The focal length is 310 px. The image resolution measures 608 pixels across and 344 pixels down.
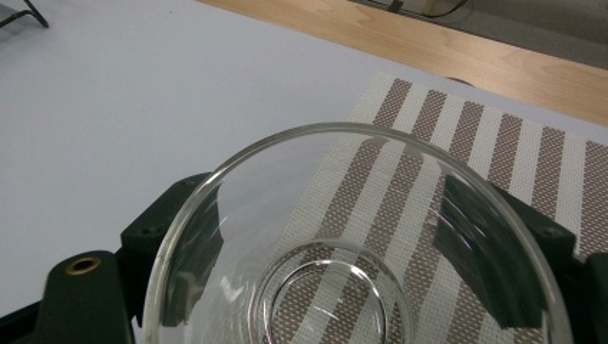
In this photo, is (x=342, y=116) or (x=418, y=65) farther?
(x=418, y=65)

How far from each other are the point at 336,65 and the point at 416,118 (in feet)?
0.217

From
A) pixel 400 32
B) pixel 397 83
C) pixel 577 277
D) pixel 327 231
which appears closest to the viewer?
pixel 577 277

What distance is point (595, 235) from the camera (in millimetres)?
146

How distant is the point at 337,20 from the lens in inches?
10.67

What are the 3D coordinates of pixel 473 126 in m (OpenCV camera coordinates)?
(0.099, -0.026, 0.181)

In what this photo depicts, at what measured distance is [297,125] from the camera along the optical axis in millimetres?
186

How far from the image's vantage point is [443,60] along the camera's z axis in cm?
24.2

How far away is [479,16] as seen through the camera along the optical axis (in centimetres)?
126.1

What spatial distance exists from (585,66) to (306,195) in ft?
0.811

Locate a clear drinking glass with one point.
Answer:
(337,129)

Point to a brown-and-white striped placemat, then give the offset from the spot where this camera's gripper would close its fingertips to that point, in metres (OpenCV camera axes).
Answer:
[466,128], offset (0.086, -0.032, 0.068)

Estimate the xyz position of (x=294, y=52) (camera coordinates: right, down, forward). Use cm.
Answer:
(-0.6, -8.4, 22.0)

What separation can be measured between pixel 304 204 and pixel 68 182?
13.1cm

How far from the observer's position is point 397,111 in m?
0.188

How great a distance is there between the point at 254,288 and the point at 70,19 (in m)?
0.267

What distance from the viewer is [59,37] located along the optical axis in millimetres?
234

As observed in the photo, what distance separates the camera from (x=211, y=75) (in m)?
0.209
